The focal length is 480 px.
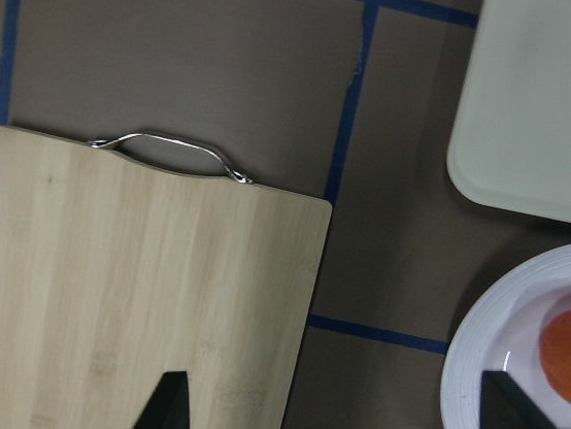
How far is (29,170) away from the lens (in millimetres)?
342

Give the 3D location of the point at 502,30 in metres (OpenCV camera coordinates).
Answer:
(0.151, -0.128, 0.329)

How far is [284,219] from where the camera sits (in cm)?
34.6

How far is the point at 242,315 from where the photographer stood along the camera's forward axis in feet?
1.172

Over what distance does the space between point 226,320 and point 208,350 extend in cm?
2.7

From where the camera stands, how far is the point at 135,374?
36.5 centimetres

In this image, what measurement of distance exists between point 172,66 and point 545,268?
0.970ft

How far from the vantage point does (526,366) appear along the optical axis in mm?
364

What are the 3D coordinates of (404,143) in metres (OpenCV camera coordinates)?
(0.087, -0.051, 0.346)

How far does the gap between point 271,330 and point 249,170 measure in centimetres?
12.0

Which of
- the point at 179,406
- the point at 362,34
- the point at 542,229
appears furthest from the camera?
the point at 542,229

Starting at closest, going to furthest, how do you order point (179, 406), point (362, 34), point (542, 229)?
point (179, 406), point (362, 34), point (542, 229)

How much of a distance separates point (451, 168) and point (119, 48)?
250 millimetres

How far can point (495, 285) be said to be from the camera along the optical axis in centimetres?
32.8

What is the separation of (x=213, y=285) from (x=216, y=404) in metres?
0.096

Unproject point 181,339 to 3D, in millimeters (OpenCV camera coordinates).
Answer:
(-78, 94, 360)

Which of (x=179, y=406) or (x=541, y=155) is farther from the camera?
(x=541, y=155)

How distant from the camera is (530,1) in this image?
326 millimetres

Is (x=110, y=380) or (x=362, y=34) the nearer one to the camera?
(x=362, y=34)

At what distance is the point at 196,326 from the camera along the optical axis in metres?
0.359

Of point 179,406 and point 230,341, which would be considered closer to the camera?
point 179,406

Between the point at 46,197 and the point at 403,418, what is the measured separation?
32.1 centimetres

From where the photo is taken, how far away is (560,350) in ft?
1.139
